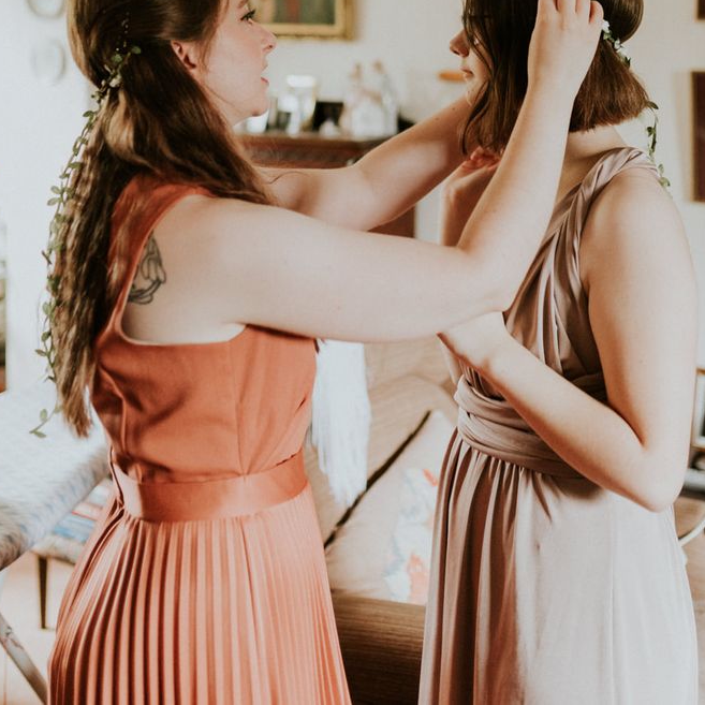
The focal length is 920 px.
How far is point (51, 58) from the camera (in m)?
4.61
